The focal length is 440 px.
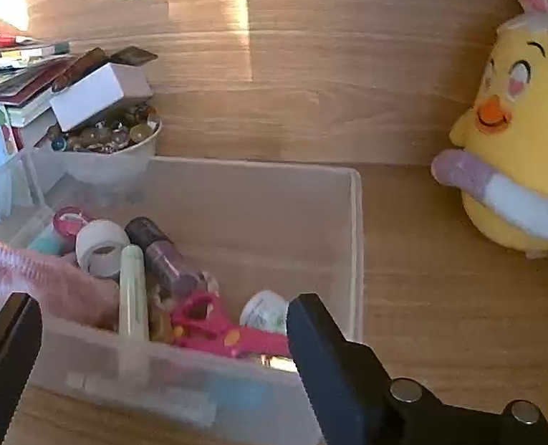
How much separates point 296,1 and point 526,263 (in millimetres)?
292

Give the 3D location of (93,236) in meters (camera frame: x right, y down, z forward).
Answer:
(-0.121, 0.010, 0.281)

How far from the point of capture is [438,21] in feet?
1.153

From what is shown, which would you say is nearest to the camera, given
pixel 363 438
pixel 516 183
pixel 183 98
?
pixel 363 438

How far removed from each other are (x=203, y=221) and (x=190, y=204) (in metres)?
0.016

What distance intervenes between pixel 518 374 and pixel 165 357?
21.5 centimetres

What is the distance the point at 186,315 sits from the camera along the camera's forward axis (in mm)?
245

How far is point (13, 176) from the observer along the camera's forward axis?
0.961 ft

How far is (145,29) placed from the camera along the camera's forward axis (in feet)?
1.256

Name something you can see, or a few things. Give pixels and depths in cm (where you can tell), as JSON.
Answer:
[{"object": "white tape roll", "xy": [100, 247], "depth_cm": 28.2}, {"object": "pale green tube", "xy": [132, 294], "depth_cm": 24.5}, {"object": "clear plastic bin", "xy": [353, 233]}, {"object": "pink mesh pouch", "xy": [20, 276]}, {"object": "yellow plush chick", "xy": [543, 154]}]

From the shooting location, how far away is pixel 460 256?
0.327 m

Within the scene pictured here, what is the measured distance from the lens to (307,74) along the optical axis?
0.396 metres

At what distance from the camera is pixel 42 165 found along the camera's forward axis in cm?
31.3

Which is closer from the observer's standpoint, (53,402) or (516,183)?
(53,402)

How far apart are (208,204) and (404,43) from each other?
0.758 ft

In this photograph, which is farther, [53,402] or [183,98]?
[183,98]

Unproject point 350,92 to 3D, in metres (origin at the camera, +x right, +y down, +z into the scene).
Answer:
(0.076, -0.119, 0.402)

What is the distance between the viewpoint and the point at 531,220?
249 millimetres
